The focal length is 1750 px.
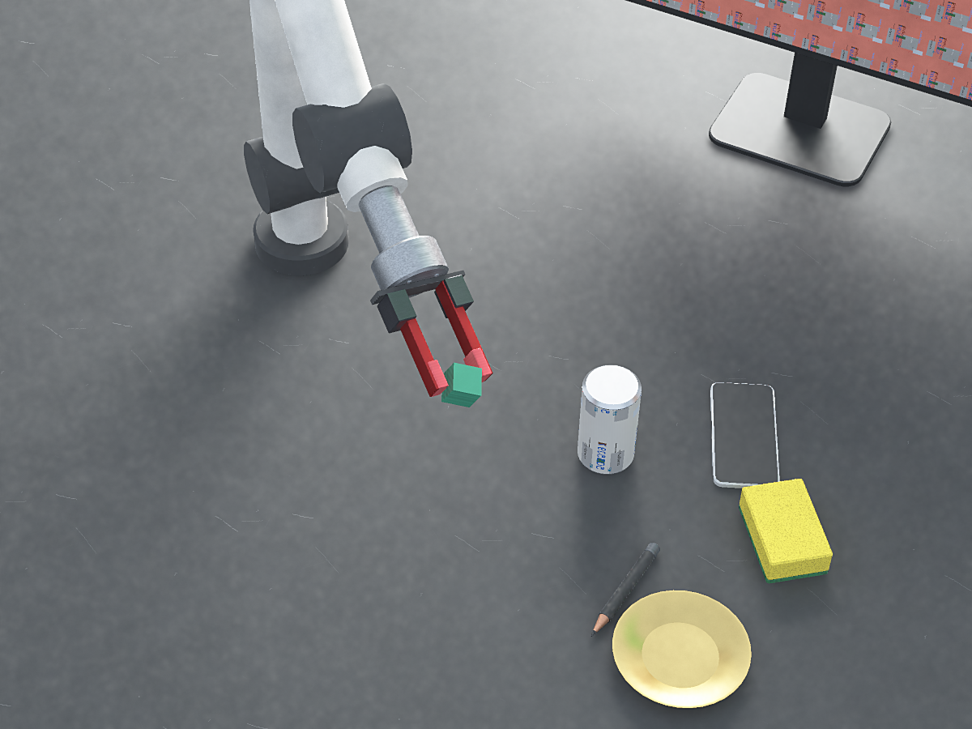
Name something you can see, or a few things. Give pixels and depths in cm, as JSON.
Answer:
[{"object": "sponge", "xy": [785, 530], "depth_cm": 191.8}, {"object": "cube", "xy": [462, 385], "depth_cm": 176.9}]

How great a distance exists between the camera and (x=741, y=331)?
85.42 inches

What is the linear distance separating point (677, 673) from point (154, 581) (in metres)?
0.574

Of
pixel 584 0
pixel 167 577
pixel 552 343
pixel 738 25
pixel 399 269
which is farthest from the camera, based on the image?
pixel 584 0

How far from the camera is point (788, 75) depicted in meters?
2.510

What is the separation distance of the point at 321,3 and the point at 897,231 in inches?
34.48

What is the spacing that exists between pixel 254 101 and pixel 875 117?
86.7cm

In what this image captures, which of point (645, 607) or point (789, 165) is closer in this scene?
point (645, 607)

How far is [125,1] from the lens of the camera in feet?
8.582

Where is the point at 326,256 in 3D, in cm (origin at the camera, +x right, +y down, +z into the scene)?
(-20.2, -13.7, 221.4)

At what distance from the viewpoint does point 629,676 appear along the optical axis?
1815mm

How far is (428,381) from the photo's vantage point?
5.808 feet

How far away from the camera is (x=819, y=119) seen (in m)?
2.406

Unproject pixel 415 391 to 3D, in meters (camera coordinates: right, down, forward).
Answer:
(-0.084, 0.033, 2.098)

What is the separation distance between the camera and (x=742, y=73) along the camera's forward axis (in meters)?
2.513

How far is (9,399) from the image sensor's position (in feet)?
6.838

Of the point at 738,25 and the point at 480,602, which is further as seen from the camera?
the point at 738,25

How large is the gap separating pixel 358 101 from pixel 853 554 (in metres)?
0.736
